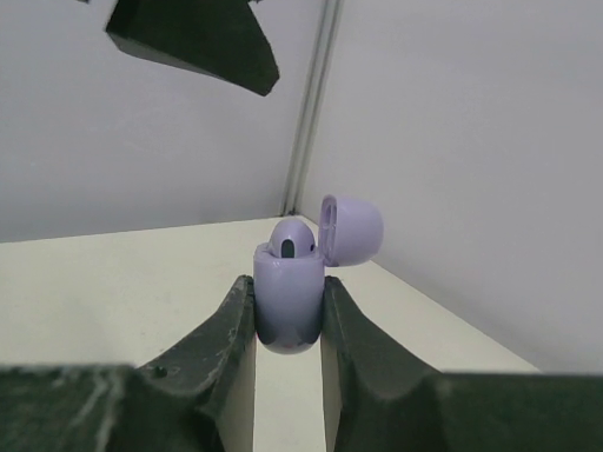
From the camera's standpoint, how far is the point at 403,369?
0.077 meters

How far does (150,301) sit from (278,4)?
22.32 inches

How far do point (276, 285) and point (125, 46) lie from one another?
14.9cm

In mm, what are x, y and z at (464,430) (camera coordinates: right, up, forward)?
(13, -16, 36)

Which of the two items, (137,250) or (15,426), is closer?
(15,426)

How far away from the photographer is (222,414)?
7.0cm

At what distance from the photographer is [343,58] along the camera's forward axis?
86.7 centimetres

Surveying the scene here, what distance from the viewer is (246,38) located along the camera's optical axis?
19.5cm

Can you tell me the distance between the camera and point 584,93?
1.841 feet

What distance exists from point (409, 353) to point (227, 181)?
33.06 inches

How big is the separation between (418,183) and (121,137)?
490mm

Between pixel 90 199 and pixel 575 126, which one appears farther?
pixel 90 199

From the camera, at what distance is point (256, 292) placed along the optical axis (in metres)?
0.127

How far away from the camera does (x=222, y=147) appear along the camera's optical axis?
0.863 m

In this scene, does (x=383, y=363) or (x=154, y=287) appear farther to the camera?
(x=154, y=287)

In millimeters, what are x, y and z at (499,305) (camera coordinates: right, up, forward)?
(288, -116, 665)

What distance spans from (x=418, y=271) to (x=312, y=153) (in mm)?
340

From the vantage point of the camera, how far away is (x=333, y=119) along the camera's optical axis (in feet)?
2.945

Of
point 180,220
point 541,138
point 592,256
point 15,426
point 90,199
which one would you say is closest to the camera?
point 15,426

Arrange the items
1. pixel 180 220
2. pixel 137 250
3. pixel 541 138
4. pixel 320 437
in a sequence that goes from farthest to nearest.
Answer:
pixel 180 220, pixel 137 250, pixel 541 138, pixel 320 437

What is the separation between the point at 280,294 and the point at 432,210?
2.155 feet

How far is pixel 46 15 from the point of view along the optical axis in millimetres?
613

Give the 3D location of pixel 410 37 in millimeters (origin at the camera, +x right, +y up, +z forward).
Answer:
(177, 307, 748)
